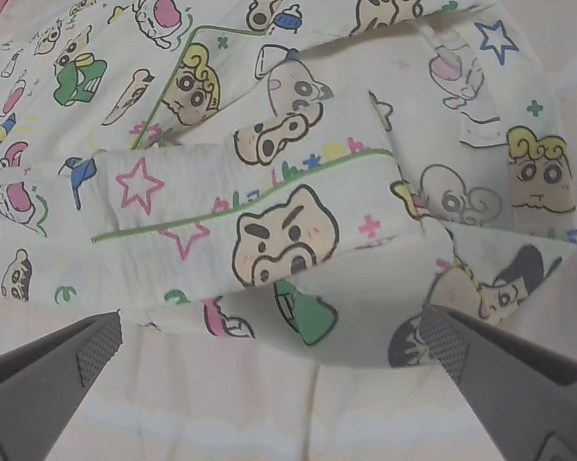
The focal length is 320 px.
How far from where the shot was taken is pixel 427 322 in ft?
0.329

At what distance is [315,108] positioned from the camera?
5.71 inches

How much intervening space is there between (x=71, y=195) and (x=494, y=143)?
0.246 m

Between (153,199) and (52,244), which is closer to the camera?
(153,199)

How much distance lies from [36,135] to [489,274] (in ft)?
1.022

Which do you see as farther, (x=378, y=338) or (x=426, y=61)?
(x=426, y=61)

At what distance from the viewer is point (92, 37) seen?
8.38 inches

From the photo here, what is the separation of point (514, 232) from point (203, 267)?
142 millimetres

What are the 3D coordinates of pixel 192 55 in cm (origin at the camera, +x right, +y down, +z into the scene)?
(-5.6, -10.0, 16.1)

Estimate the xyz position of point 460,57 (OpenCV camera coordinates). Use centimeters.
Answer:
(9.9, -9.1, 15.0)

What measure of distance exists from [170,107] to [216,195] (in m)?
0.067

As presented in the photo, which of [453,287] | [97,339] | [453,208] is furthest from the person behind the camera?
[453,208]

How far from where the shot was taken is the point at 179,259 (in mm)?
148

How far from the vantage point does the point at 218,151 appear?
0.157 m

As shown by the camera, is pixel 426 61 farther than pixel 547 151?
Yes

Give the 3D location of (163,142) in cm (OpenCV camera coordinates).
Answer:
(-7.6, -5.2, 17.9)

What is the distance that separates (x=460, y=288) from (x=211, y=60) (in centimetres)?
17.3

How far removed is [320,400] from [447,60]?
0.189 meters

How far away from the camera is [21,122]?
20.8 cm

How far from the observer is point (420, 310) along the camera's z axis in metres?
0.112

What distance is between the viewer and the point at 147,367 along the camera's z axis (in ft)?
0.550

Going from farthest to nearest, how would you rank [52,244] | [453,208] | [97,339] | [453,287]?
1. [52,244]
2. [453,208]
3. [453,287]
4. [97,339]

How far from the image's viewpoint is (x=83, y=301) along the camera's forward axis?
16.8cm
